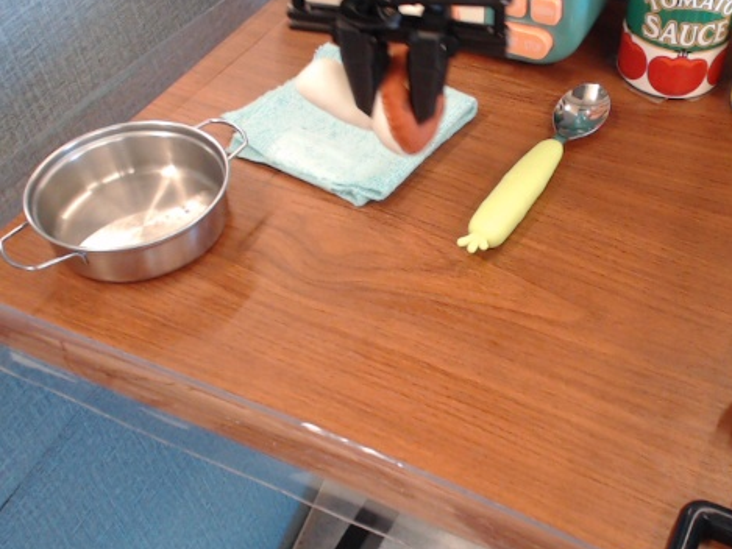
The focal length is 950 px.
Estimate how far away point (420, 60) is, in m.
0.42
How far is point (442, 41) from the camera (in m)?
0.41
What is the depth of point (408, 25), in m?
0.42
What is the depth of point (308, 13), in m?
0.43
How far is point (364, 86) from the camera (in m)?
0.44
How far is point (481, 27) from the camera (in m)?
0.42
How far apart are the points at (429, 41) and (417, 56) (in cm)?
1.1
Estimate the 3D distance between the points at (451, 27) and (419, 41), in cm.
1.8
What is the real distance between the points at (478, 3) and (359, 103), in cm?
8.0
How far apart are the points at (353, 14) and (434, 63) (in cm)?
4.1
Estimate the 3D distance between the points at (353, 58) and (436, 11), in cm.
4.3
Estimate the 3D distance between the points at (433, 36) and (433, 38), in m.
0.001
